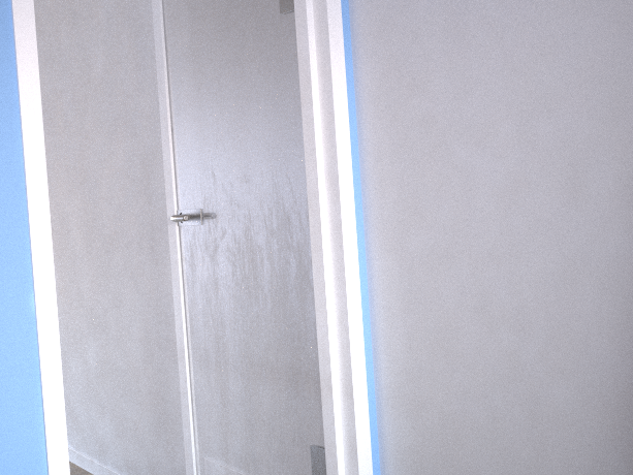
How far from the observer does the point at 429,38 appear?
258 centimetres

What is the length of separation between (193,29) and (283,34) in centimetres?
54

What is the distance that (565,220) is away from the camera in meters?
2.26

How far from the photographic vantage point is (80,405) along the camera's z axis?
5.01m

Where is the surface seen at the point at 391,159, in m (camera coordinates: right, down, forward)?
(0.22, -0.23, 2.75)

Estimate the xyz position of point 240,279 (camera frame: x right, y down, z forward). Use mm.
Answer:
(-272, 148, 3237)

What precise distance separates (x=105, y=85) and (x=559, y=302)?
2793mm

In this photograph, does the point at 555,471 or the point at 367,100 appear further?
the point at 367,100

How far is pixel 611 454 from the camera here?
2.21 meters

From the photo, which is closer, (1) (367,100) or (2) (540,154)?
(2) (540,154)

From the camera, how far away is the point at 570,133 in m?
2.22

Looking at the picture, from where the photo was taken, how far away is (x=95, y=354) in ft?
15.6

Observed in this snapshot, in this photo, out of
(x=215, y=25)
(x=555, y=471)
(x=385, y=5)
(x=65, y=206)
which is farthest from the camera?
(x=65, y=206)

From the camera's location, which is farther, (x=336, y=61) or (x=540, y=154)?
(x=336, y=61)

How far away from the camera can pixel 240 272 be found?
3.23m

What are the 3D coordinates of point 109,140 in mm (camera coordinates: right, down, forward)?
(-1006, -471, 4397)

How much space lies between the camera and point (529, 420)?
94.6 inches

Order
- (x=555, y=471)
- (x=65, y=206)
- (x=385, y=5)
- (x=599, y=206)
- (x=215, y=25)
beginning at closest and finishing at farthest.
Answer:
(x=599, y=206), (x=555, y=471), (x=385, y=5), (x=215, y=25), (x=65, y=206)

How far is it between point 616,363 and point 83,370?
3.41 meters

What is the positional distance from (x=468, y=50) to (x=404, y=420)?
3.66 feet

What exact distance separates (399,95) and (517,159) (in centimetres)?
48

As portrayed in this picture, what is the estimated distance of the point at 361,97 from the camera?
2833 mm

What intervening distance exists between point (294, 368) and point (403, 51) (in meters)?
1.09
